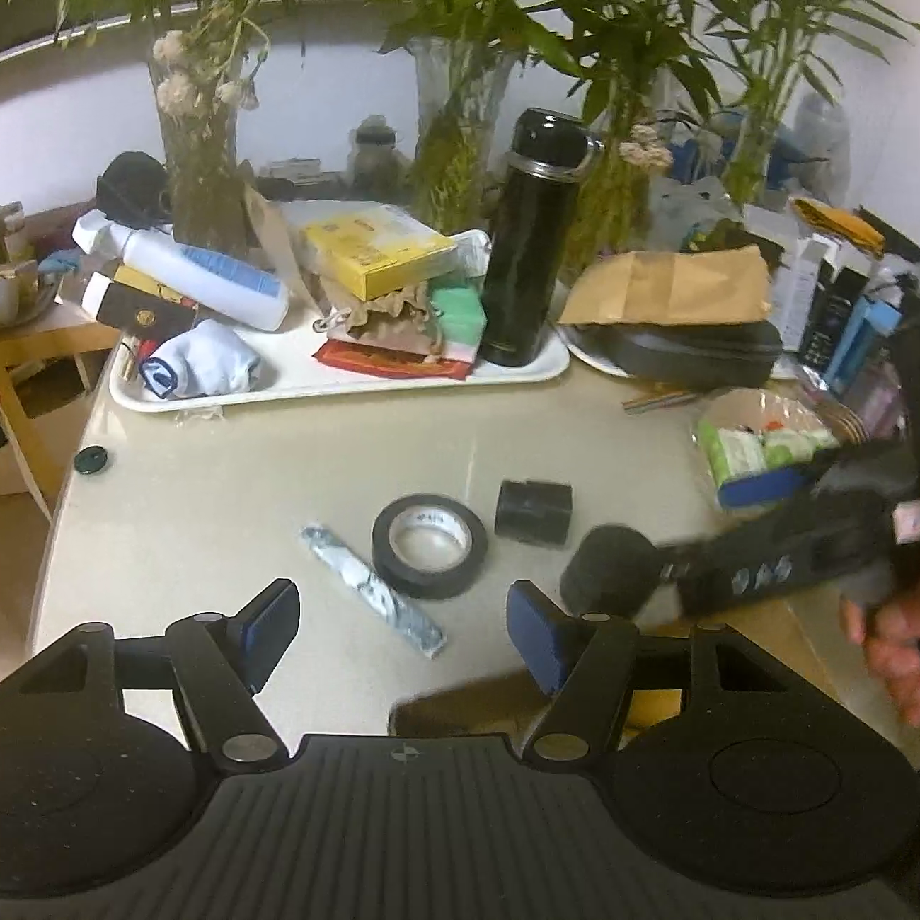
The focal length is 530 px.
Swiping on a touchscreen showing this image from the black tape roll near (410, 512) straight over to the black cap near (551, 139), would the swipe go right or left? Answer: right
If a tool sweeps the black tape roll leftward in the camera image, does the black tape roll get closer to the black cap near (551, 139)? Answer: no
